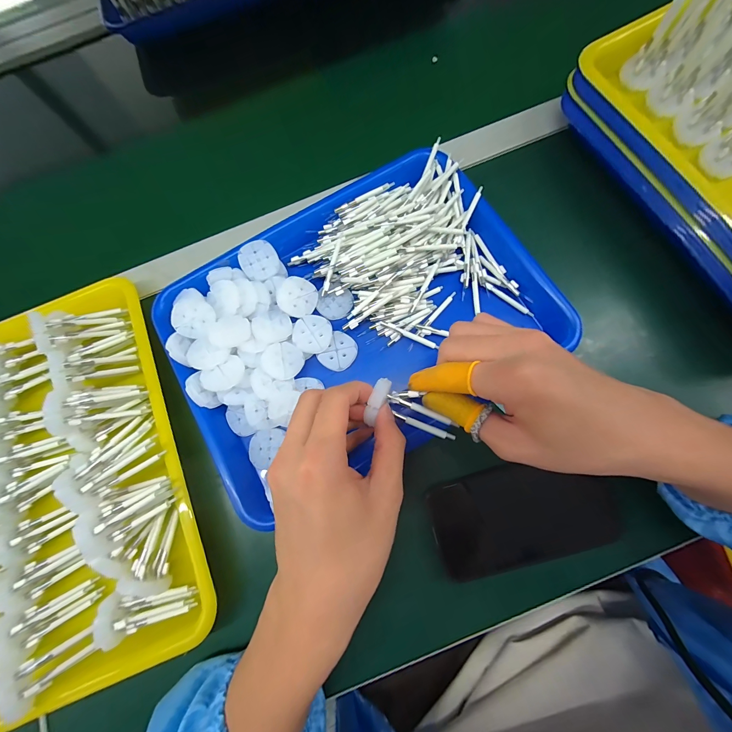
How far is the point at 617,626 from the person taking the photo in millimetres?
285

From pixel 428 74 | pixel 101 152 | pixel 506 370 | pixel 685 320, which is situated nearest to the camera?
pixel 506 370

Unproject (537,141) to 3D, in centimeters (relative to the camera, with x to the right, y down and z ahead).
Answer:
(19.6, -25.7, 35.5)

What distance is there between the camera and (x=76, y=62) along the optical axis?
125.3 cm

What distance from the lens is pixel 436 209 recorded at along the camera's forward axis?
30.5 centimetres

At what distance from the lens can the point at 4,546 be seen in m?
0.25

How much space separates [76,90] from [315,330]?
1.89 metres

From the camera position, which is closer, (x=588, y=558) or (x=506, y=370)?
(x=506, y=370)

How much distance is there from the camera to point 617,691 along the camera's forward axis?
0.809 ft

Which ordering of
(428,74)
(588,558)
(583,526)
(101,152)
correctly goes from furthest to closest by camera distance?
(101,152), (428,74), (583,526), (588,558)

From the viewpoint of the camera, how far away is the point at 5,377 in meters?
0.29

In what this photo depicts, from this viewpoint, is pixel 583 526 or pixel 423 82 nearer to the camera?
pixel 583 526

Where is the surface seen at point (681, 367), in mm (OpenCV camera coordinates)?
(288, 2, 283)

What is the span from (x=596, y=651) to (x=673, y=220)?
38.8cm

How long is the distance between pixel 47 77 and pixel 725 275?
209.0cm

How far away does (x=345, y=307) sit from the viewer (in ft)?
0.98

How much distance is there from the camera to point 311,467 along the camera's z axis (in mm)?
160

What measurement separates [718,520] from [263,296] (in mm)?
373

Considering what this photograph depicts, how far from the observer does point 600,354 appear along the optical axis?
0.29 m

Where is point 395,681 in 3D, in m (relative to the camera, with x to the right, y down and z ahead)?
(0.030, 0.320, 0.315)

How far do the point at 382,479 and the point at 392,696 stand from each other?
0.28 m

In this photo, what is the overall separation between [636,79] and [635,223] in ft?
0.44

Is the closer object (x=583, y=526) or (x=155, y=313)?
(x=155, y=313)
